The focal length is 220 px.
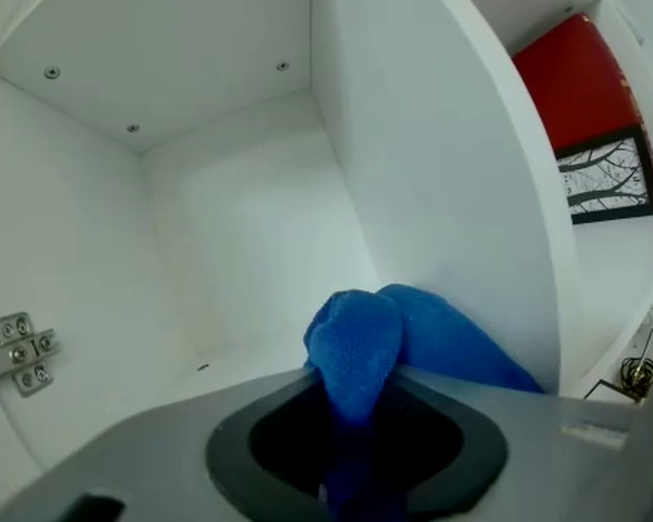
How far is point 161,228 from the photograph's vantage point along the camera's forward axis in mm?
281

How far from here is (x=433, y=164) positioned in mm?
96

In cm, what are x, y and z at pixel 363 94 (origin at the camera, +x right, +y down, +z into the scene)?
(2.5, -11.9, 13.6)

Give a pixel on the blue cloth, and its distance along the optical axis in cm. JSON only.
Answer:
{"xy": [375, 335], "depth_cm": 9.5}

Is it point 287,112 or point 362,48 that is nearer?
point 362,48

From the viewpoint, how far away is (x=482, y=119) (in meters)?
0.057

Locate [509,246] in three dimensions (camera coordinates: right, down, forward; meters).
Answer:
(0.066, -0.005, 0.067)

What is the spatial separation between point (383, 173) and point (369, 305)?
0.108 meters

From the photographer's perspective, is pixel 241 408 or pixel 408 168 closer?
pixel 241 408

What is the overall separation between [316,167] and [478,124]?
0.248 meters

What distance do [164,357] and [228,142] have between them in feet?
0.942

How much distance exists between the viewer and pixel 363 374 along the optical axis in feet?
0.298

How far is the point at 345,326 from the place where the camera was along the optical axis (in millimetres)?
98

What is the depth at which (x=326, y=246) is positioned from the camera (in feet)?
0.965

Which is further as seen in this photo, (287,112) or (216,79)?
(287,112)

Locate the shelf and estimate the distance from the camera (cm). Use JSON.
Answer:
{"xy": [220, 347], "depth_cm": 29.7}

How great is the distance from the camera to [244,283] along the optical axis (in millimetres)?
293

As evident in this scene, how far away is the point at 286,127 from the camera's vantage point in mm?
279

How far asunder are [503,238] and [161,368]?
32.6cm
